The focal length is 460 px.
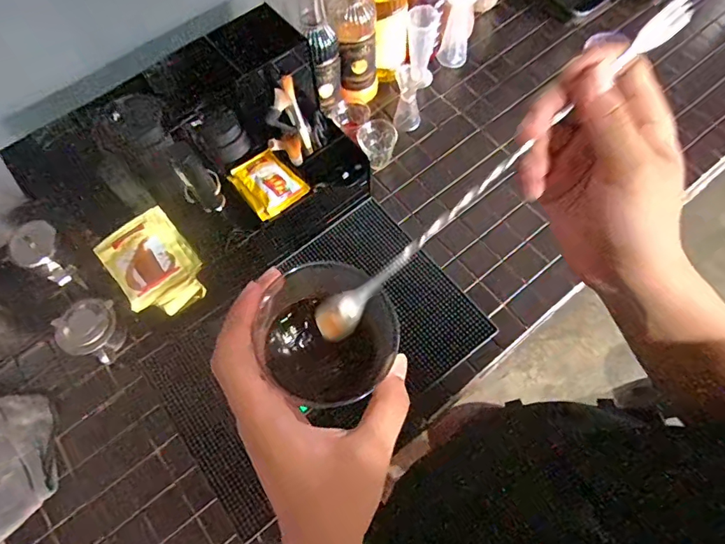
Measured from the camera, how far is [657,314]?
0.273 m

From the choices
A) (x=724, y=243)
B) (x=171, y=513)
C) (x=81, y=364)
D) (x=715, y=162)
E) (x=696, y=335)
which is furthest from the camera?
(x=724, y=243)

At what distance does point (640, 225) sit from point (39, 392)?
76.1cm

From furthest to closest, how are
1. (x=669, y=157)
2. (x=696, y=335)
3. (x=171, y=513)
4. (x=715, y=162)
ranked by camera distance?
1. (x=715, y=162)
2. (x=171, y=513)
3. (x=696, y=335)
4. (x=669, y=157)

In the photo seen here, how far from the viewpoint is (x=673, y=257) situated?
0.857 feet

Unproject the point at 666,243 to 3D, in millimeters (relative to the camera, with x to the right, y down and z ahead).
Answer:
(168, -16, 255)

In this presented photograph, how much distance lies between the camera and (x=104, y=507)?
60.6 cm

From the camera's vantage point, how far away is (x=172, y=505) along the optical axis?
1.995 feet

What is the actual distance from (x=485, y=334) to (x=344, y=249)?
250mm

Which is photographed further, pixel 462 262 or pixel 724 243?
pixel 724 243

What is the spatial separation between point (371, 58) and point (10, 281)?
653mm

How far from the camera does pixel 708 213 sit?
1501 mm

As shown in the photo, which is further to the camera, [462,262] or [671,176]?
[462,262]

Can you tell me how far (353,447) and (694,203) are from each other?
1.709m

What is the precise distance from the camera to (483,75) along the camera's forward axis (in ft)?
2.822

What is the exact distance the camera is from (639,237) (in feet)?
0.811

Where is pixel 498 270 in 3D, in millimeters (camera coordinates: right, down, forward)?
(209, -2, 708)

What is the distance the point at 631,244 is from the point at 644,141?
54mm

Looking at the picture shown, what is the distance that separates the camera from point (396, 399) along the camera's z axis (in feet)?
0.846

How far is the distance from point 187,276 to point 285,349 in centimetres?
32.8

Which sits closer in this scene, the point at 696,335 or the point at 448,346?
the point at 696,335

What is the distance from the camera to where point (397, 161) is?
794 mm

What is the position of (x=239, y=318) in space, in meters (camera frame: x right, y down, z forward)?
(-0.066, 0.025, 0.247)
